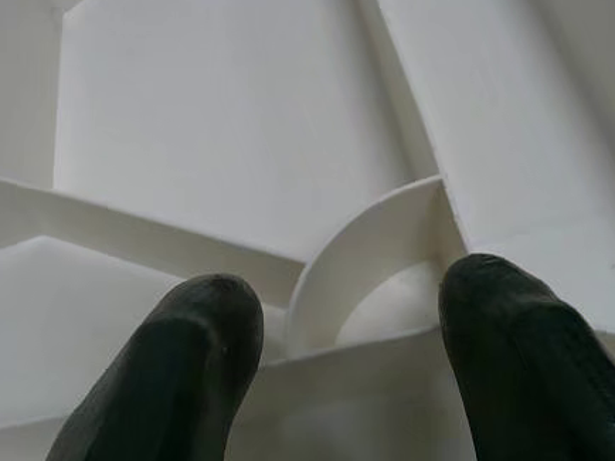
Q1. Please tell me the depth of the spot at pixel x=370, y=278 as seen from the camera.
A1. 0.124 meters

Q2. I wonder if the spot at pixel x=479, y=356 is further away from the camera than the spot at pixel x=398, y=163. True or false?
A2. false

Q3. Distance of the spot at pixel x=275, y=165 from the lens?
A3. 0.150 meters

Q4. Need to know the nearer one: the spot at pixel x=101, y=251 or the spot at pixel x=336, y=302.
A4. the spot at pixel x=336, y=302

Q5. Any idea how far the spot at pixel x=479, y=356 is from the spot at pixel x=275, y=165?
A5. 0.085 meters

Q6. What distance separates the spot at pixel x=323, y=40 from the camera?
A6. 0.170 meters

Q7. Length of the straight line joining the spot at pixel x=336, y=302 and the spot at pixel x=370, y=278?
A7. 0.011 meters

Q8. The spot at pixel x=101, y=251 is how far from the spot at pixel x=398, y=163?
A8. 0.080 meters

